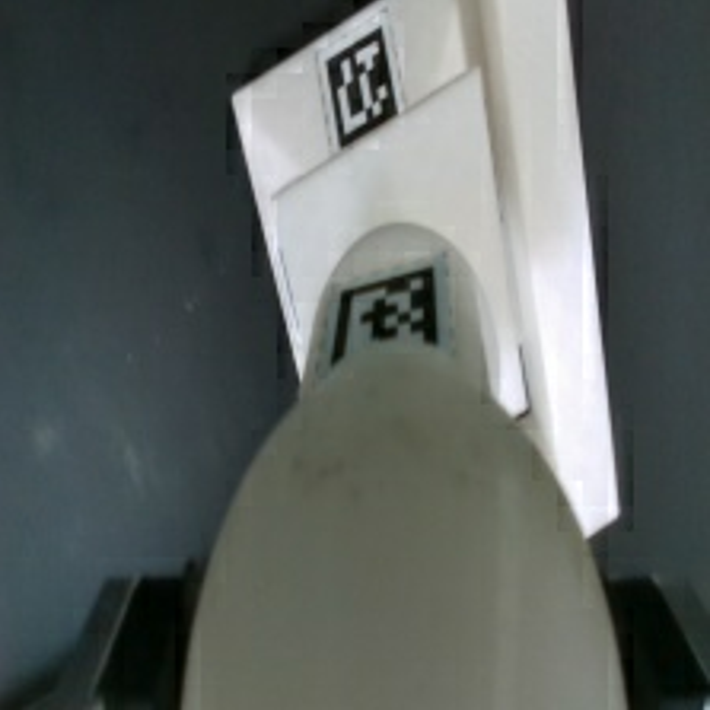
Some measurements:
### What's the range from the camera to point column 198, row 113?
18.5 centimetres or so.

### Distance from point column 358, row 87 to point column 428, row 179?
3.1 centimetres or so.

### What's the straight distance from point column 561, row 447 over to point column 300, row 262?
roughly 10.3 centimetres

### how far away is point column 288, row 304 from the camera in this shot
18.8 centimetres or so.

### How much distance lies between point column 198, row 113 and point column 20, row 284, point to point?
About 8.1 centimetres.

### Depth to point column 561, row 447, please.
18.5 centimetres or so.

